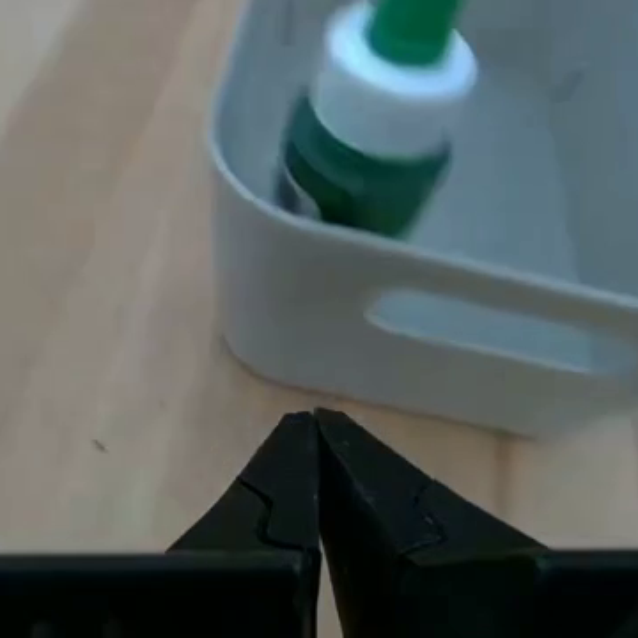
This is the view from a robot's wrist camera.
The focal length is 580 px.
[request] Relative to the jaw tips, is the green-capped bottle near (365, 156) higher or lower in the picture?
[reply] In the picture, the green-capped bottle near (365, 156) appears higher than the jaw tips.
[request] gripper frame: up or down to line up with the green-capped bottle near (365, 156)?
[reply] In the gripper's frame, pointing straight at the green-capped bottle near (365, 156) requires the gripper to move up.
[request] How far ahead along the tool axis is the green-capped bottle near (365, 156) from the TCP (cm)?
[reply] 2 centimeters along the approach axis.
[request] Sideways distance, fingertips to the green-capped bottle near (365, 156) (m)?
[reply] Roughly 0.01 meters right for the green-capped bottle near (365, 156).
